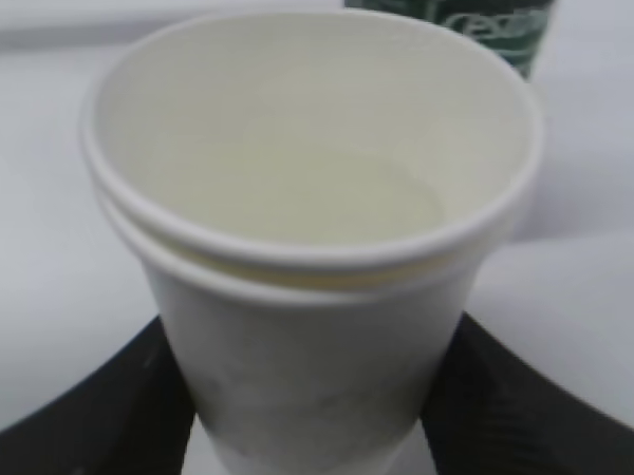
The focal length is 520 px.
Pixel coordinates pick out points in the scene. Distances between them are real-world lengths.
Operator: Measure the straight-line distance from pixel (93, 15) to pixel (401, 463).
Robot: 50.9 cm
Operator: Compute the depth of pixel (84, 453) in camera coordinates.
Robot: 6.3 cm
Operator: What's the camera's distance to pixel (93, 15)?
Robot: 50.0 cm
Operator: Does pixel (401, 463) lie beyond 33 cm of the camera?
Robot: no
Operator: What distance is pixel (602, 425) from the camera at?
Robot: 7.3 cm
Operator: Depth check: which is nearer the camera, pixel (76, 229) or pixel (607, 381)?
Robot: pixel (607, 381)
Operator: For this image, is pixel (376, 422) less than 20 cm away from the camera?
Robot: yes
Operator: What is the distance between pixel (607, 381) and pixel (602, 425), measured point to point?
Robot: 11.8 cm
